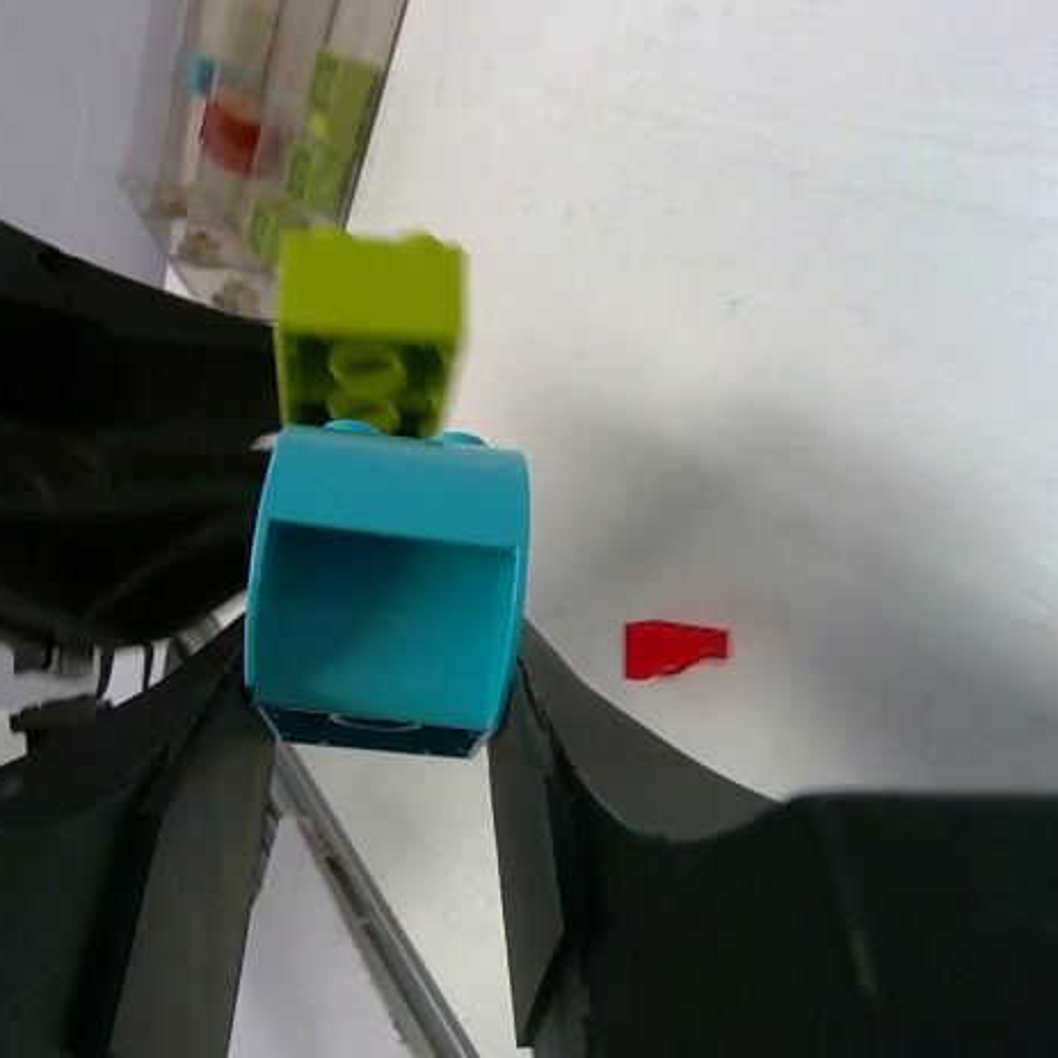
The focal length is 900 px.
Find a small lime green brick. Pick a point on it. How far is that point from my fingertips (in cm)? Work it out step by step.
Where the fingertips would meet: at (387, 623), depth ≈ 14.9 cm
Small lime green brick: at (341, 87), depth ≈ 45.5 cm
Ahead = object depth - fingertip depth = 45.5 - 14.9 = 30.6 cm
Right of the fingertips ≈ -3.7 cm
Down from the fingertips ≈ -23.9 cm
Distance = √(ahead² + right² + down²) = √(30.6² + (-3.7)² + (-23.9)²) = 39.0 cm
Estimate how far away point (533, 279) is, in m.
0.364
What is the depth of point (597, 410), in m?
0.335
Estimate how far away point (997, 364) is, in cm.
21.8
